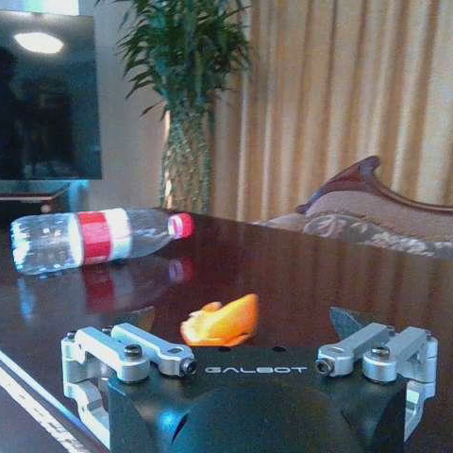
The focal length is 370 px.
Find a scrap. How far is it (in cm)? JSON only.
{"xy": [222, 321], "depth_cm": 25.4}
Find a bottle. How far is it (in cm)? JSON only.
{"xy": [97, 238], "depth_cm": 40.2}
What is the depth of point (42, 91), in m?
2.146
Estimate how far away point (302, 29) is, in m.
2.248
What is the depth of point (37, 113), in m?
2.161
